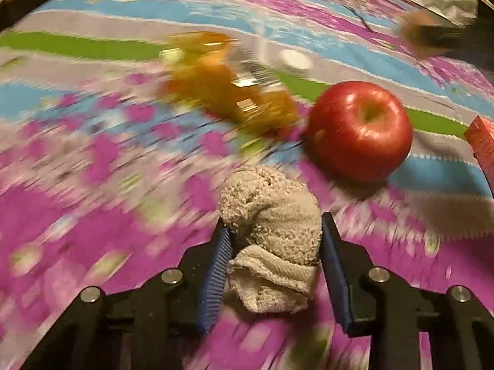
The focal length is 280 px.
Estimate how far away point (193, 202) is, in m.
0.156
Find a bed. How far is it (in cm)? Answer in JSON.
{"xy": [69, 211], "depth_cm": 12.5}
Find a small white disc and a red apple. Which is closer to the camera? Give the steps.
Small white disc: at (296, 60), depth ~ 29.4 cm
Red apple: at (360, 128), depth ~ 17.9 cm
Comparison: 17.9 < 29.4
Answer: red apple
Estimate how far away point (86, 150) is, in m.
0.155
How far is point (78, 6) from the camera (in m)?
0.274
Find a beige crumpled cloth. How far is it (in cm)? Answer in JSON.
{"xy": [274, 243], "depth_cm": 9.8}
